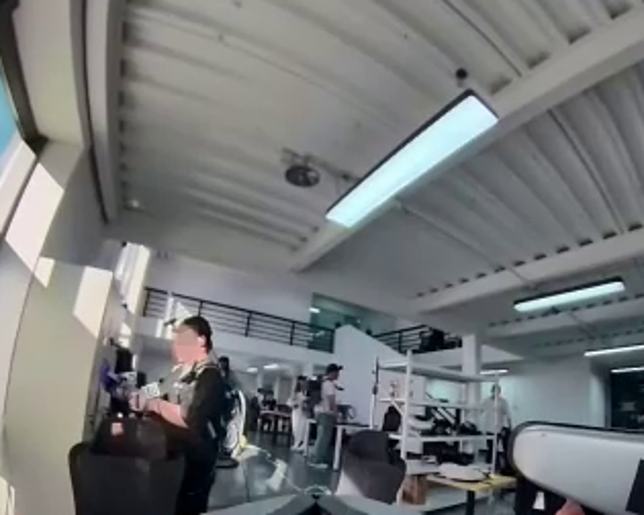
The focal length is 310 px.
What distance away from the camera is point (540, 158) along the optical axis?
1754 mm

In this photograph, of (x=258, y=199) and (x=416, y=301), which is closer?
(x=258, y=199)

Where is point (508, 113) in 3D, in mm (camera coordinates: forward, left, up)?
(1371, -871, 728)

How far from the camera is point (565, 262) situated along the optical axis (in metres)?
2.515

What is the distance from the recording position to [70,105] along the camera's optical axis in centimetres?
127.7

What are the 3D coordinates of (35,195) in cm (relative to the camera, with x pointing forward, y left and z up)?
(134.7, 152.5, 44.0)

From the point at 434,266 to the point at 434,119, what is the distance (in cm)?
214.9

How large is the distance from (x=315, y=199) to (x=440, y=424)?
3078 millimetres

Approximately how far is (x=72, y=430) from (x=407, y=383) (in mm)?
2954

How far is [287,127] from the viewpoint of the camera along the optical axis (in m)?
1.863

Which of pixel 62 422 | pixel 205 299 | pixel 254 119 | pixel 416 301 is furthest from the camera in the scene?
pixel 205 299

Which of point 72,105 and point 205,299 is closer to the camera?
point 72,105

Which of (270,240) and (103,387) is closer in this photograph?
(103,387)

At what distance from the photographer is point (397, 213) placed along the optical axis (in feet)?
8.293

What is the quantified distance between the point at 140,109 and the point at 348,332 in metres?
4.019

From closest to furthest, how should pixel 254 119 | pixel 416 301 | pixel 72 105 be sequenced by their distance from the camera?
1. pixel 72 105
2. pixel 254 119
3. pixel 416 301

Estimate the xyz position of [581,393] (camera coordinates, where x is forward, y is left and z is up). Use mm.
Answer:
(3843, -4294, -1920)

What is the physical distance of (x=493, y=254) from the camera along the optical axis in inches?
112.12

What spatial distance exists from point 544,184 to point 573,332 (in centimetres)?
321.3

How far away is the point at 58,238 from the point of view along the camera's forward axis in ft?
4.858

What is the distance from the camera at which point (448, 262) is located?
3130 millimetres

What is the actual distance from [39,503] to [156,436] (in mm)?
711

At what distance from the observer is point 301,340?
15.192ft
